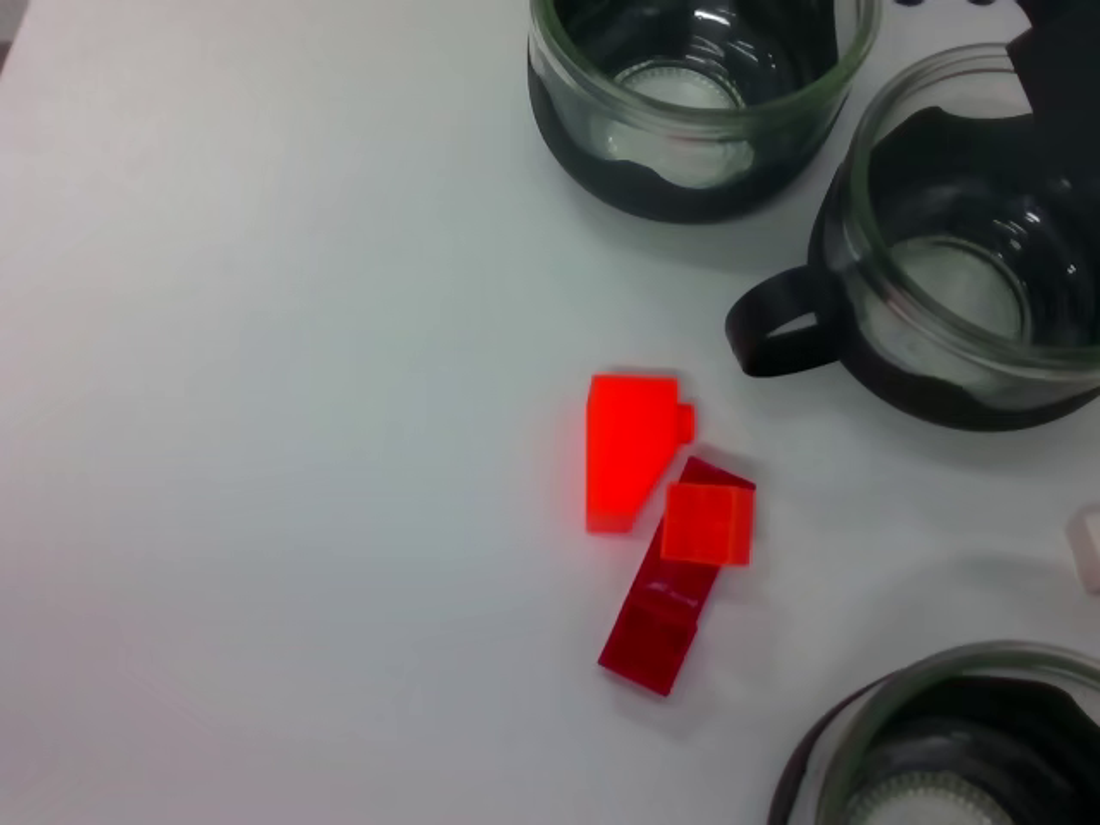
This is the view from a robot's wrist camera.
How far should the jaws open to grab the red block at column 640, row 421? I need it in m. Around 0.019 metres.
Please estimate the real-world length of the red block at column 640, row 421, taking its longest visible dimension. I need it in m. Around 0.031 metres.
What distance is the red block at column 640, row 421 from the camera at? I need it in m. Around 0.229 metres.
